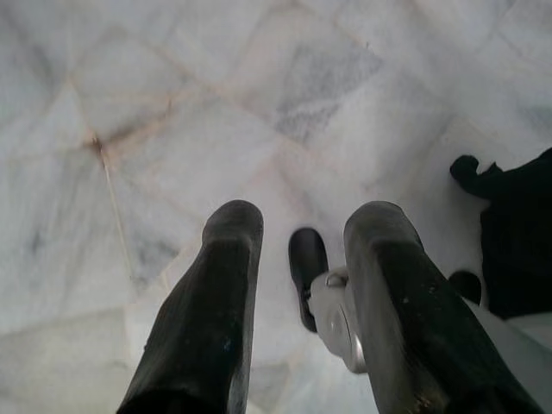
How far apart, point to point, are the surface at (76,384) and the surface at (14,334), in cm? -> 14.7 centimetres.
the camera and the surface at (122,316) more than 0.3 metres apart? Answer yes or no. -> Yes.
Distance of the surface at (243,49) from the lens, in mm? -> 663 millimetres.
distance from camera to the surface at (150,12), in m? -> 0.659 metres.
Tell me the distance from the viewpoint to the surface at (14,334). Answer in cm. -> 61.7 centimetres.
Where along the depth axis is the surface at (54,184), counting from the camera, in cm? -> 64.3 centimetres.
